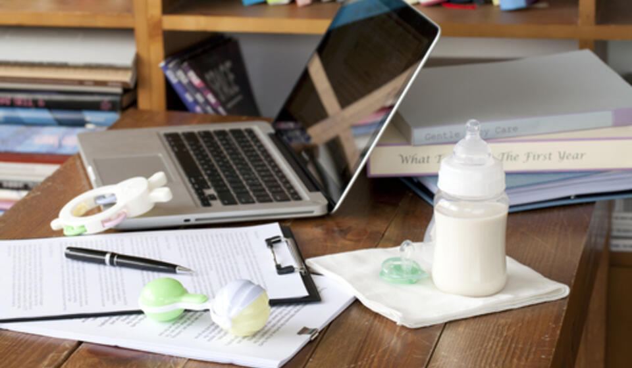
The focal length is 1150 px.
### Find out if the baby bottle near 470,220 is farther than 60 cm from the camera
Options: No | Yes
Yes

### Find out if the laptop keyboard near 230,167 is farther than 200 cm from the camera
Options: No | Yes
No

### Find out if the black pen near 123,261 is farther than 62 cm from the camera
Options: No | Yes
Yes

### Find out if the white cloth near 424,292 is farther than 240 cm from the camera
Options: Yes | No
No

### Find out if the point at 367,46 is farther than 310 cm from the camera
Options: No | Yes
No

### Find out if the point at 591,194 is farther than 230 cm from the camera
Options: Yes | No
No

